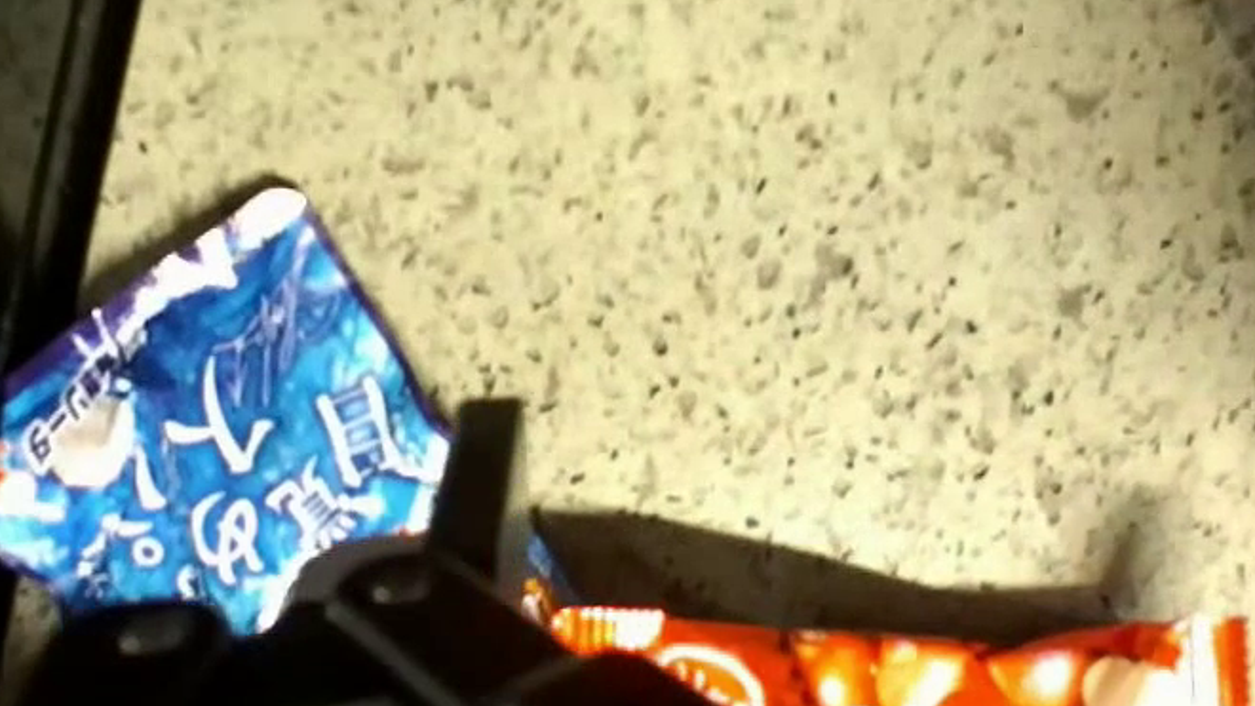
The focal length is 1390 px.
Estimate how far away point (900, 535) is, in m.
0.28
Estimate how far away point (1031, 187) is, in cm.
27.4
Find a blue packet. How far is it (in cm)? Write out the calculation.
Position in the image: (225, 442)
Opposite edges: (16, 566), (385, 331)
Size in the image = sqrt((385 - 16)^2 + (566 - 331)^2) = 437 px
True size: about 7.7 cm
Distance from the camera = focal length * true size / size in the image = 1390 * 7.7 / 437 = 24.5 cm
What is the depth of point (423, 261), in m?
0.27
